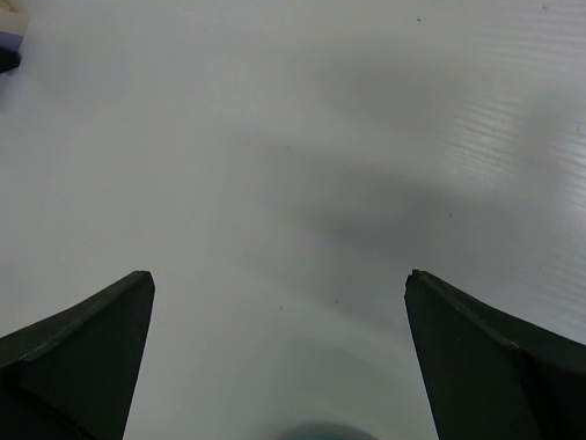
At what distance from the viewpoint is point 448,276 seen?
0.854 ft

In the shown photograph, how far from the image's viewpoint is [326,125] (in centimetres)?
28.1

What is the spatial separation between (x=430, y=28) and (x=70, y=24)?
0.958ft

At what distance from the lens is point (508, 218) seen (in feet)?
0.794

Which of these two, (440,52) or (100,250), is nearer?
(440,52)

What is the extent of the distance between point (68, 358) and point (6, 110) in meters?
0.422

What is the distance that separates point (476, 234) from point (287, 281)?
4.87 inches

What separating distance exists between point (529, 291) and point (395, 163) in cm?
9.9

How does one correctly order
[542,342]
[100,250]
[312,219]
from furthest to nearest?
[100,250], [312,219], [542,342]

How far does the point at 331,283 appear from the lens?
0.293 metres

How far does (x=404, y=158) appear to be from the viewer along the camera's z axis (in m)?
0.262

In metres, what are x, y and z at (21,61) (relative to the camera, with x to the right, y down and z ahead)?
(-0.245, -0.143, 0.403)

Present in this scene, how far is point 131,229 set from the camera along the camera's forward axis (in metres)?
0.368

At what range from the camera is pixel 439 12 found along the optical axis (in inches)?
9.60

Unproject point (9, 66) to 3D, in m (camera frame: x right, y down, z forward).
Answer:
(-0.252, -0.137, 0.396)

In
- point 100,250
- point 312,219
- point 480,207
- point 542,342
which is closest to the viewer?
point 542,342

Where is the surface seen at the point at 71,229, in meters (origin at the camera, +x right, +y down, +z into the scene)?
(-0.198, 0.009, 0.402)

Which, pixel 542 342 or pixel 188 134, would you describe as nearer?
pixel 542 342

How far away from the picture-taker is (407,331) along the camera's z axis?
275mm

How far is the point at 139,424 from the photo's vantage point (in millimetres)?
395

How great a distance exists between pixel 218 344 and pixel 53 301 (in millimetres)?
191

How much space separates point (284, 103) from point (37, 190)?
0.267 m
